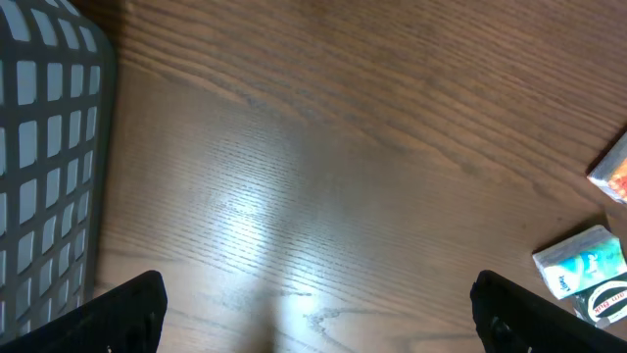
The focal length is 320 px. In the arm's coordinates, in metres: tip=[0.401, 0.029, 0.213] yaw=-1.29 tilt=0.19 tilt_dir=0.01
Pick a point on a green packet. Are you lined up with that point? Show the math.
Green packet: pixel (582, 261)
Where the gripper would land: (302, 151)
Error right in the image ~ 0.288 m
Error up in the image ~ -0.110 m
Image right, in the arm's axes = (cos(yaw), sin(yaw)) = (cos(-1.29), sin(-1.29)) = (0.277, -0.961)
Image up, in the arm's axes = (-sin(yaw), cos(yaw)) = (0.961, 0.277)
Move = error right * image right + error up * image up = 0.288 * (0.277, -0.961) + (-0.110) * (0.961, 0.277) = (-0.026, -0.307) m
Target = tip + move = (0.401, 0.029) + (-0.026, -0.307) = (0.375, -0.278) m
Length of the move = sqrt((-0.026)**2 + (-0.307)**2) = 0.308 m
Lined up (within 0.02 m)? 0.308 >= 0.02, so no
